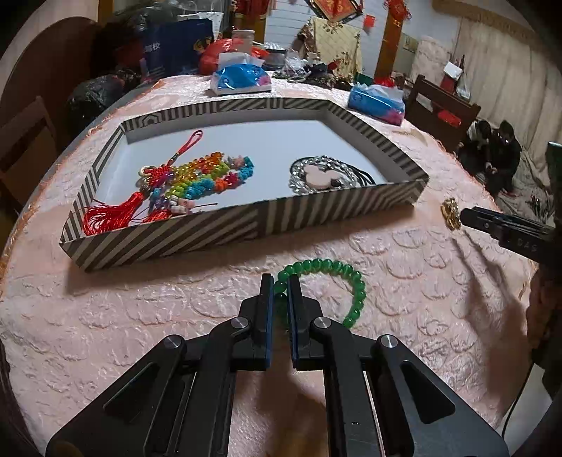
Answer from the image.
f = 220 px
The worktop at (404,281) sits 14 cm from the camera.
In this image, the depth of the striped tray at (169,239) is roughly 12 cm.
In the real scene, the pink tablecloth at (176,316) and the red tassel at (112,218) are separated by 10 cm, point to point.
